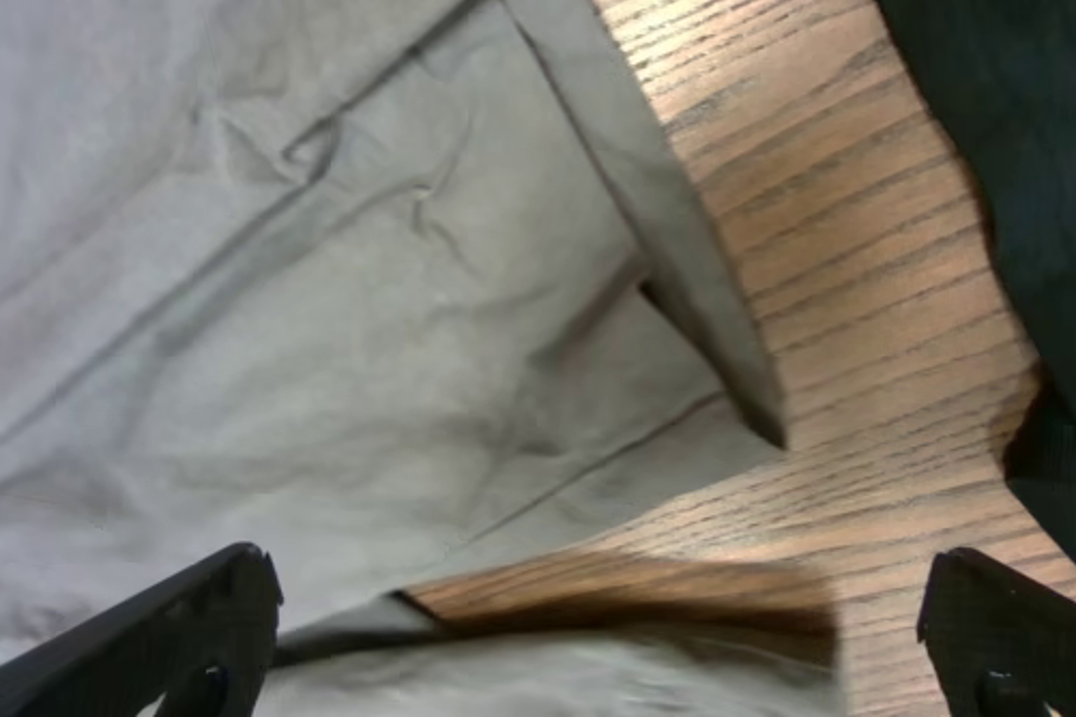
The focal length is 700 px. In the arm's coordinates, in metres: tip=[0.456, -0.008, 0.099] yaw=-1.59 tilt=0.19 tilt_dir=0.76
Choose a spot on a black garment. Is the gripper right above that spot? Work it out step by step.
Black garment: pixel (1027, 22)
Where the gripper would land: (652, 346)
Offset right in the image ~ 0.081 m
Offset up in the image ~ 0.082 m
Image right, in the arm's axes = (cos(yaw), sin(yaw)) = (cos(-1.59), sin(-1.59)) = (-0.019, -1.000)
Image up, in the arm's axes = (-sin(yaw), cos(yaw)) = (1.000, -0.019)
Move = offset right * image right + offset up * image up = 0.081 * (-0.019, -1.000) + 0.082 * (1.000, -0.019) = (0.080, -0.083) m
New position = tip + move = (0.456, -0.008) + (0.080, -0.083) = (0.536, -0.091) m
Distance to move = sqrt(0.080**2 + (-0.083)**2) = 0.115 m
Lined up (within 0.02 m)? 0.115 >= 0.02, so no
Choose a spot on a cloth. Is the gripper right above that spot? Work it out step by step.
Cloth: pixel (312, 213)
Where the gripper would land: (652, 346)
Offset right in the image ~ -0.099 m
Offset up in the image ~ 0.034 m
Image right, in the arm's axes = (cos(yaw), sin(yaw)) = (cos(-1.59), sin(-1.59)) = (-0.019, -1.000)
Image up, in the arm's axes = (-sin(yaw), cos(yaw)) = (1.000, -0.019)
Move = offset right * image right + offset up * image up = -0.099 * (-0.019, -1.000) + 0.034 * (1.000, -0.019) = (0.036, 0.098) m
New position = tip + move = (0.456, -0.008) + (0.036, 0.098) = (0.492, 0.090) m
Distance to move = sqrt(0.036**2 + 0.098**2) = 0.104 m
Lined up (within 0.02 m)? 0.104 >= 0.02, so no
